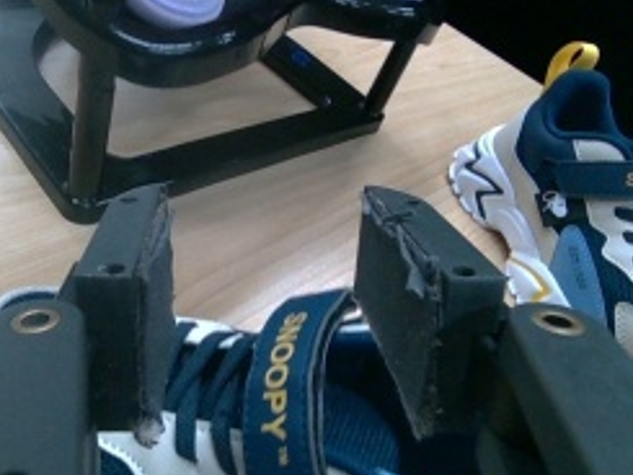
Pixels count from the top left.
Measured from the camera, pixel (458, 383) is 8.6 centimeters away.
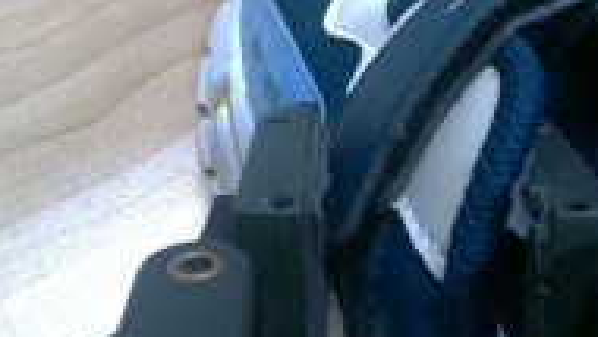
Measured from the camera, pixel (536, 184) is 8.0 centimeters away.
